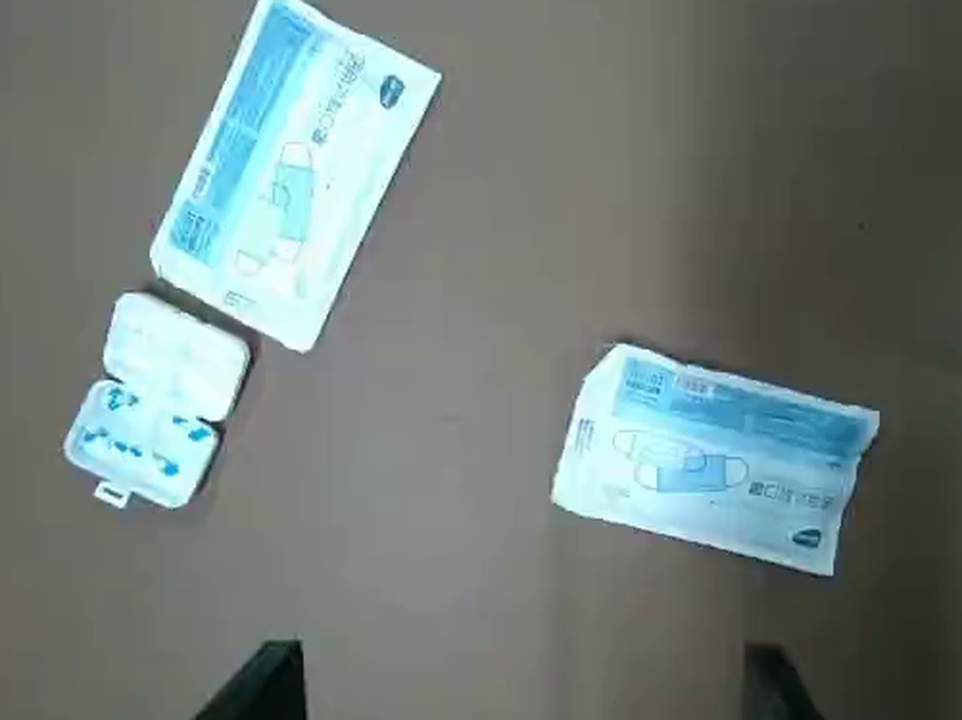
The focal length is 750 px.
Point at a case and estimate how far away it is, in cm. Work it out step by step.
Location: (144, 432)
Edges: (118, 505), (189, 316)
Size in the image = √((189 - 118)² + (505 - 316)²) = 202 px
Actual size ≈ 17.1 cm
Depth = focal length × actual size / size in the image = 750 × 17.1 / 202 = 63.5 cm
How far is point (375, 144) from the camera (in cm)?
58.1
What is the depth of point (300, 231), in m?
0.59
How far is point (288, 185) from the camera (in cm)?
58.3
